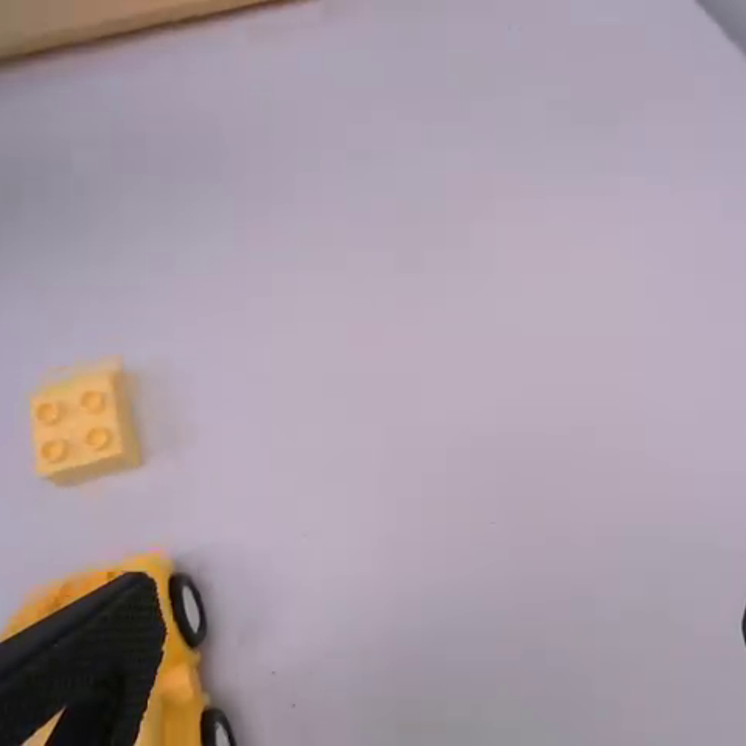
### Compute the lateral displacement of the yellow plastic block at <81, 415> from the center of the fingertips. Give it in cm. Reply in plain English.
For the fingers to line up with the yellow plastic block at <81, 415>, the hand should shift 14.7 cm left.

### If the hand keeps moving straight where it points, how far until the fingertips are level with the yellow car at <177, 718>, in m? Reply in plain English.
The forward distance from the fingertips along the gripper's axis to the yellow car at <177, 718> is 0.055 m.

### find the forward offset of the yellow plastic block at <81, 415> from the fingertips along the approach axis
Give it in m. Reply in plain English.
Along where the gripper points, the separation between its tips and the yellow plastic block at <81, 415> is 0.139 m.

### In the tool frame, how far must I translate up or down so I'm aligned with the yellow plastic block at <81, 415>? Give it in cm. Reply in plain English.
In the end effector's frame, the vertical correction needed to align with the yellow plastic block at <81, 415> is 4.5 cm down.

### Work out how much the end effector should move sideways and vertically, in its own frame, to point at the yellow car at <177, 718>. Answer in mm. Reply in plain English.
In the end effector's frame, pointing the fingers straight at the yellow car at <177, 718> calls for a shift of 87 mm left and 107 mm down.

